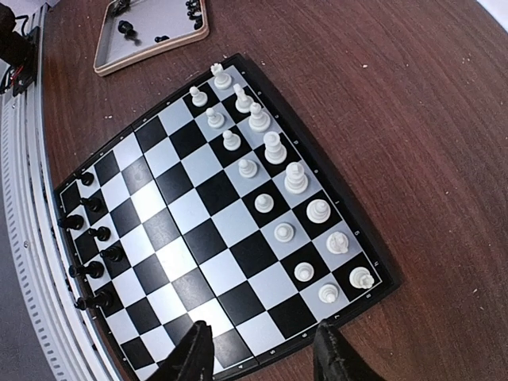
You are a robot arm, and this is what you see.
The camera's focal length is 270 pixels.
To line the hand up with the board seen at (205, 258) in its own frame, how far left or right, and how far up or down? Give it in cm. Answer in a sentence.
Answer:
Move the gripper 4.8cm to the left and 6.0cm down.
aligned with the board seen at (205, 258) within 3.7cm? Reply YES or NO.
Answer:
NO.
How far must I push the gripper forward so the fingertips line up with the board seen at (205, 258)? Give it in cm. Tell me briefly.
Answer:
Looks like 12.2cm.
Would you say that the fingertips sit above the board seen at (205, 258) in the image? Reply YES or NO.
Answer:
NO.
